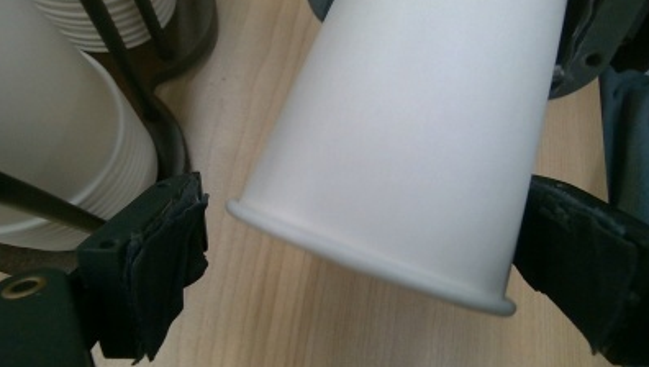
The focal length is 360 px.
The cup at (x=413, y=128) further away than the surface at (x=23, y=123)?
No
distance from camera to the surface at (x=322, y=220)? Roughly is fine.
6 centimetres
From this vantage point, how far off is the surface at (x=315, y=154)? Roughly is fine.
6 centimetres
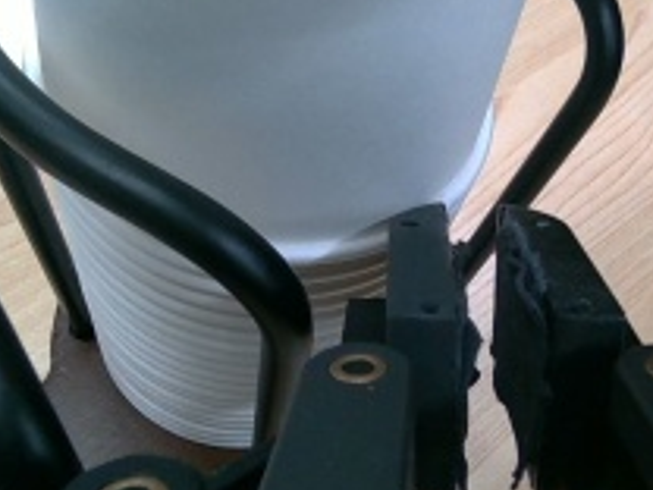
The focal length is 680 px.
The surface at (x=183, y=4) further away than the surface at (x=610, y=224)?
No
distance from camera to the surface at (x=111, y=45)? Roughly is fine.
8 centimetres
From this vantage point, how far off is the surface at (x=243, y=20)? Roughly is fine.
7 centimetres
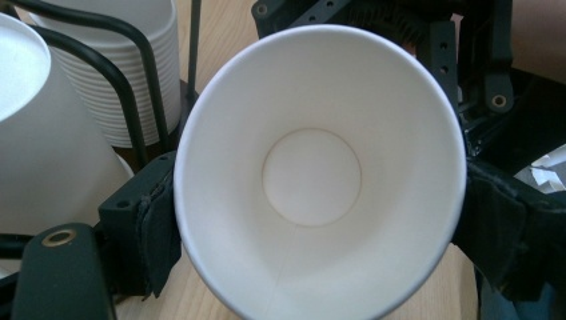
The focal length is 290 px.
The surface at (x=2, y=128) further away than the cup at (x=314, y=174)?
No
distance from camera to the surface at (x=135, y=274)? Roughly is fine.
7 centimetres
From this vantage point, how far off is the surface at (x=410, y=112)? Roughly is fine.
8 centimetres
